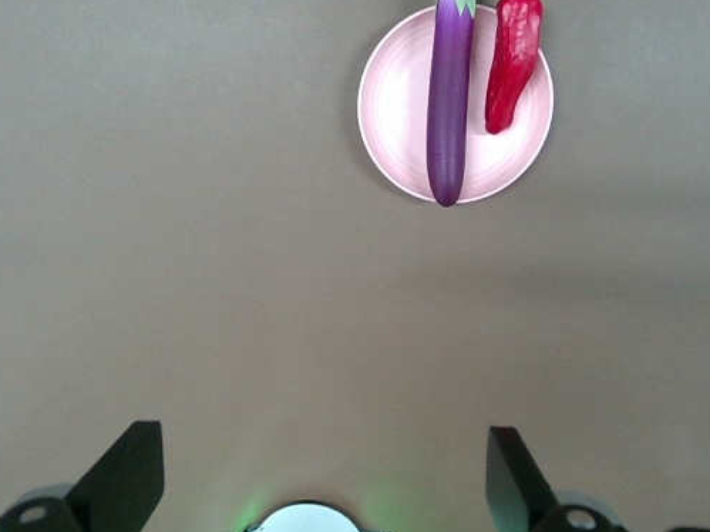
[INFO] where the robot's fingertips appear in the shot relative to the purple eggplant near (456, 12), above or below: below
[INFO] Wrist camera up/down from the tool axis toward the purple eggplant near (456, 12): up
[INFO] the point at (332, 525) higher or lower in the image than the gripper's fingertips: lower
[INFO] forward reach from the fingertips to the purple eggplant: 35.6 centimetres
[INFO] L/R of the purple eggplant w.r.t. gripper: right
